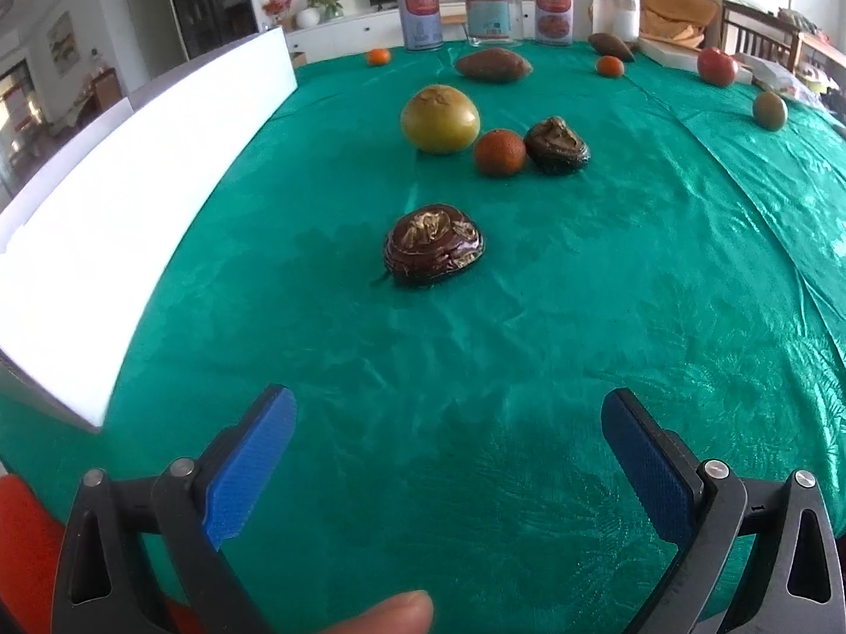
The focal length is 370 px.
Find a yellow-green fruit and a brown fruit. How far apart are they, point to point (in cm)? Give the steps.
Yellow-green fruit: at (439, 119), depth ≈ 20.7 cm
Brown fruit: at (499, 152), depth ≈ 19.6 cm
Difference across the image ≈ 4.2 cm
Depth difference = 20.7 − 19.6 = 1.1 cm
Straight-line distance = √(difference across the image² + depth difference²) = √(4.2² + 1.1²) = 4.3 cm
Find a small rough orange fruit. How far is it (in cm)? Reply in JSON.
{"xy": [608, 65], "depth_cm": 34.0}
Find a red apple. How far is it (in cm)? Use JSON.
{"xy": [718, 68], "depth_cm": 34.1}
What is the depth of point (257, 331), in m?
0.149
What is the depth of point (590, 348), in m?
0.130
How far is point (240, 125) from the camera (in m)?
0.272
